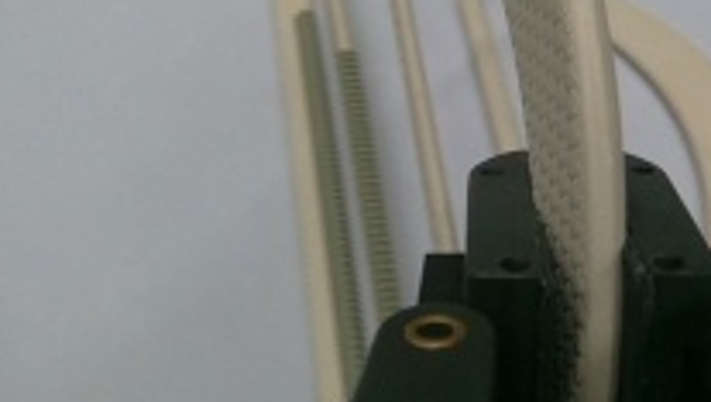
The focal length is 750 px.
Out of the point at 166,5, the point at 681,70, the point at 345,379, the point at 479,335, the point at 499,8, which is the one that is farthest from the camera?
the point at 166,5

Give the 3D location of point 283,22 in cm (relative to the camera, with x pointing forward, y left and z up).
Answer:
(24.1, 2.2, 5.7)

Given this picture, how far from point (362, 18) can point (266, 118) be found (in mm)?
45

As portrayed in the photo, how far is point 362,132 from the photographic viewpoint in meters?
0.218

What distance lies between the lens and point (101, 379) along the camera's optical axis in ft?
0.655

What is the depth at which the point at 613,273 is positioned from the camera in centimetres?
7.8

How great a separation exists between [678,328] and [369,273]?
129 mm

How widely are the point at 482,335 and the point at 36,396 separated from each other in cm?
16.2

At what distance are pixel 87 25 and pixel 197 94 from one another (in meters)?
0.051

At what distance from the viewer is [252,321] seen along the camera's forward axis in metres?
0.198

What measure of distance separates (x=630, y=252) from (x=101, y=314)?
163mm

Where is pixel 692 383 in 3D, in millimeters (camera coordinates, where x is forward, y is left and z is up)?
(71, -34, -18)

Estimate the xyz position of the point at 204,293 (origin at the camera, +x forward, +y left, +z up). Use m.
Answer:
(0.205, 0.038, -0.024)

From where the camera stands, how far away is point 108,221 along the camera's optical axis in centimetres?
22.0

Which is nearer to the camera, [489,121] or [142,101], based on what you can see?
[489,121]

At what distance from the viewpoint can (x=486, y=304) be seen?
77 millimetres

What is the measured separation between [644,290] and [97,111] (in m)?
0.201

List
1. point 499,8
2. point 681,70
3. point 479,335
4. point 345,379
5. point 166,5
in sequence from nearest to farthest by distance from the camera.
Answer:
1. point 479,335
2. point 345,379
3. point 681,70
4. point 499,8
5. point 166,5

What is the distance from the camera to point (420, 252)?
0.646 feet

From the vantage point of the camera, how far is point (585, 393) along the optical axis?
0.079 meters

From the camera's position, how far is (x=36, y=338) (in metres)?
0.208

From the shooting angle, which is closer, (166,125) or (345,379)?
(345,379)

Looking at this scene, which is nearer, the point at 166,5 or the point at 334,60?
the point at 334,60
